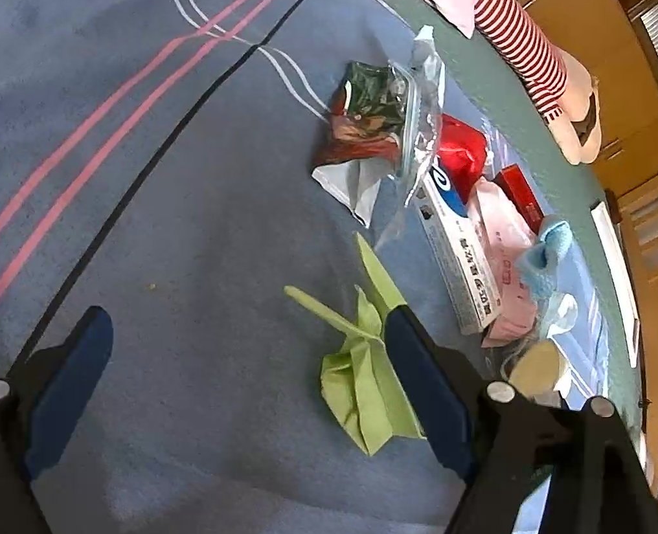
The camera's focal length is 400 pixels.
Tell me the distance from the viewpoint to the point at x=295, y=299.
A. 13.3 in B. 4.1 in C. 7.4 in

C.

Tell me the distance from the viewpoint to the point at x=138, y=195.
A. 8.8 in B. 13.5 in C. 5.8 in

C.

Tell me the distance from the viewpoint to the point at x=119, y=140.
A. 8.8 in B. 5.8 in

B.

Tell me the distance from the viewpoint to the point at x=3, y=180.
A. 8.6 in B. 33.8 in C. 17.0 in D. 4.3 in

D.

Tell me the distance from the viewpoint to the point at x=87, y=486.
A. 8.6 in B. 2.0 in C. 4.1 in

C.

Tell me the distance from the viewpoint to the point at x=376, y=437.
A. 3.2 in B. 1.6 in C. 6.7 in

C.

